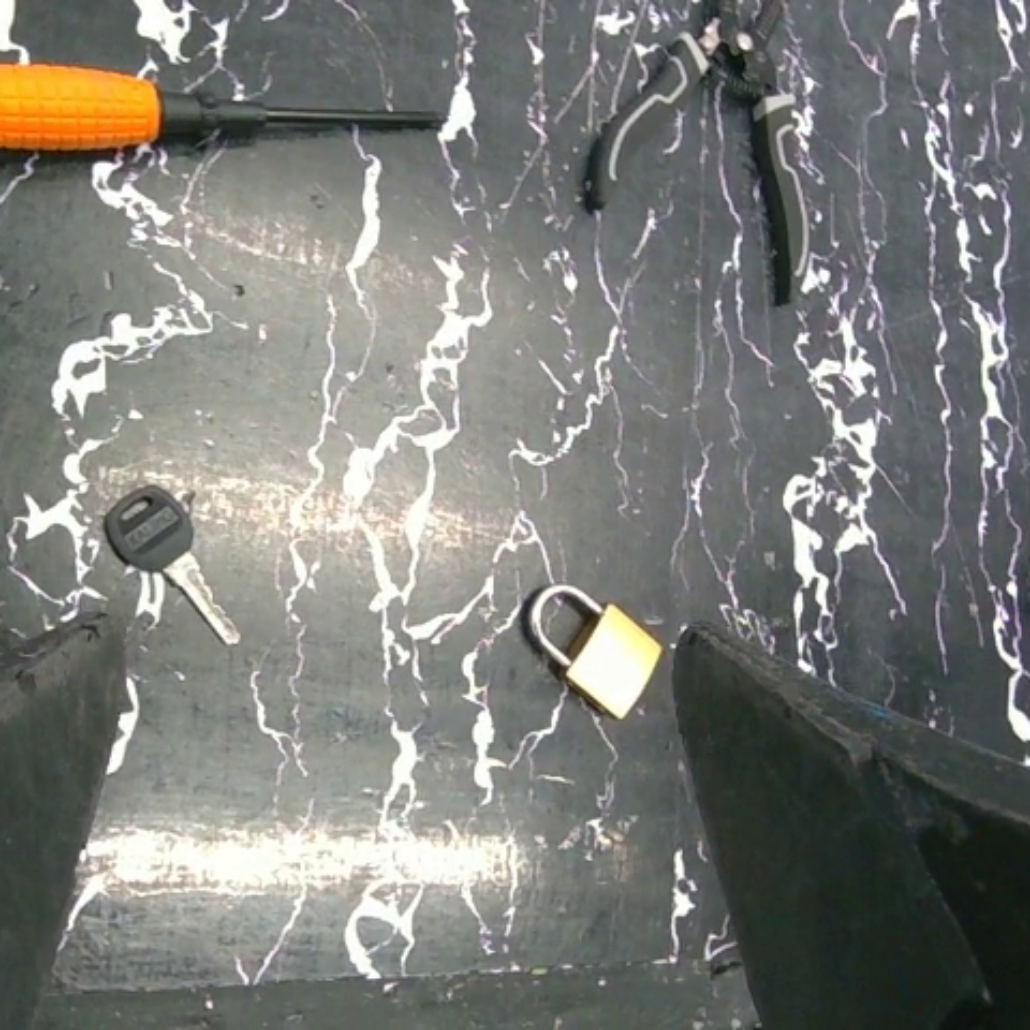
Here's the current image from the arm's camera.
Which direction, right or left, would a camera pan that heads away from the key at column 144, row 524?
(1) left
(2) right
Answer: 2
Keeping the padlock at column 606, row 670 visible while masking the key at column 144, row 524, from which side of the image should a card slide in: left or right?
(1) left
(2) right
Answer: 1
